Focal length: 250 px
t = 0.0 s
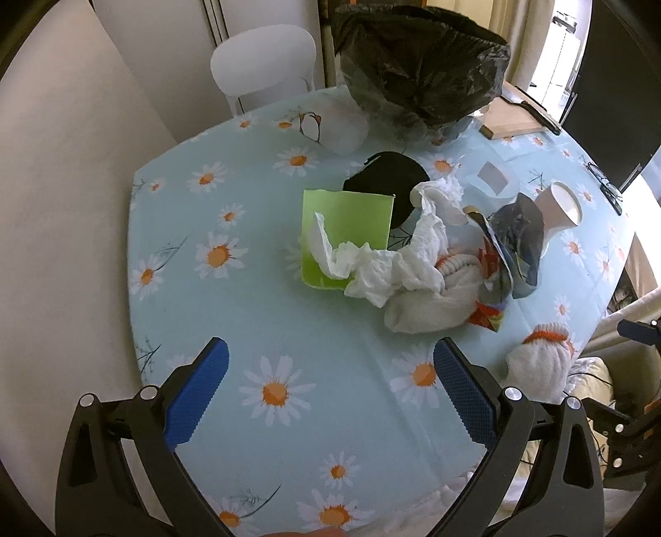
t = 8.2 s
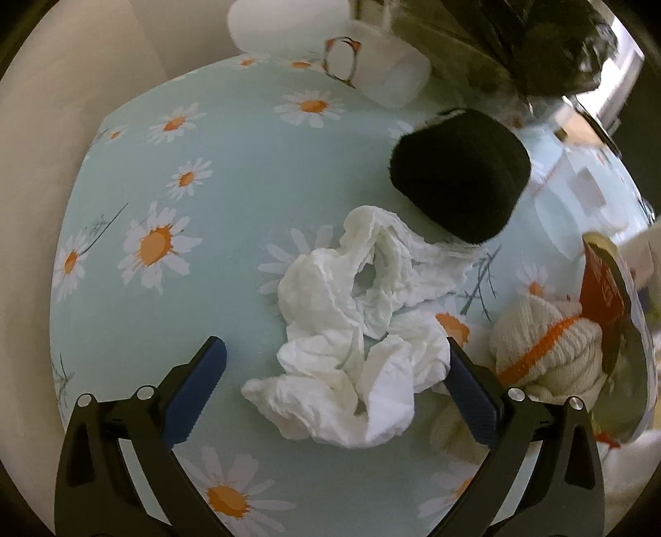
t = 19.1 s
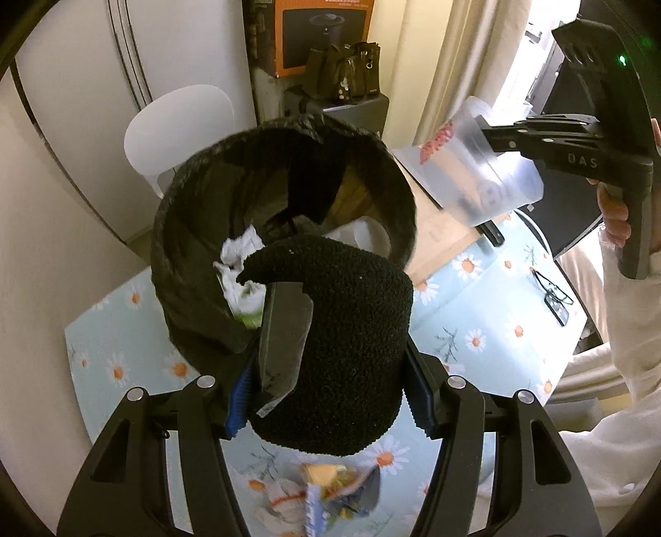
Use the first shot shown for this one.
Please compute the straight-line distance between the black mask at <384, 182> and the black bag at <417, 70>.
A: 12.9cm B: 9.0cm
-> A
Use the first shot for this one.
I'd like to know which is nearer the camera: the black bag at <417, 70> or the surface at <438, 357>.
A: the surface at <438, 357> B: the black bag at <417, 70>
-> A
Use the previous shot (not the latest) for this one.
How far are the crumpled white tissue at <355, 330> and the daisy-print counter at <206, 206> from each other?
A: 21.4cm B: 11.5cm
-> B
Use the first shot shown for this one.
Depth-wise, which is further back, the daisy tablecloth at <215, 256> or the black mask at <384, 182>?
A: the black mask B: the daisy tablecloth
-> B
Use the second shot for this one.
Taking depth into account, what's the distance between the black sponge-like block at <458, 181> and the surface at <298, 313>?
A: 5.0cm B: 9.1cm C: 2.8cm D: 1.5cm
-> B
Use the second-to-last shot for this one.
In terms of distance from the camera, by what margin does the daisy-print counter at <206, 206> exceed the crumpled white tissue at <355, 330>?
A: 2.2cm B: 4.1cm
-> B
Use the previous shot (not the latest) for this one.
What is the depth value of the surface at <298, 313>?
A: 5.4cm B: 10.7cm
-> B
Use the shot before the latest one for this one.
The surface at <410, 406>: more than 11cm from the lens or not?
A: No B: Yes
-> A
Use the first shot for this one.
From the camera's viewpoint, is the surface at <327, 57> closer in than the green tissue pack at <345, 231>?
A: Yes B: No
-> B
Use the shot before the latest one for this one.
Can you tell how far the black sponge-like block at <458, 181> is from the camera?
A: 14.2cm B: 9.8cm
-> B
